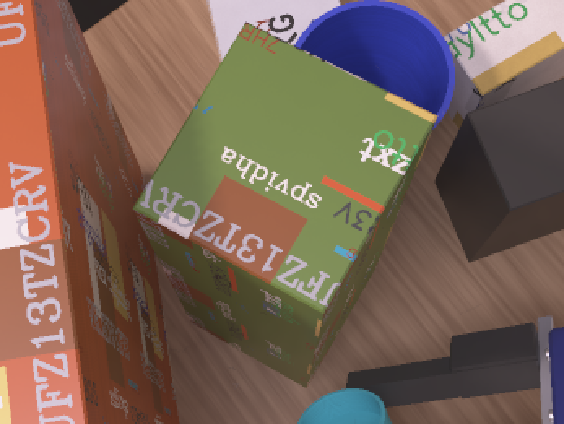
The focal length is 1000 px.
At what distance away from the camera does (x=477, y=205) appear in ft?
1.627

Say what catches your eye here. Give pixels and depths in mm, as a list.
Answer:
- box (551, 158): 457 mm

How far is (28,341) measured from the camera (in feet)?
0.856

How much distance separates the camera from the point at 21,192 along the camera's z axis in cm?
27.2

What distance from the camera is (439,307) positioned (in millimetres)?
539

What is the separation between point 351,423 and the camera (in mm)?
441

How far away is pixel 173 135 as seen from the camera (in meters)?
0.566
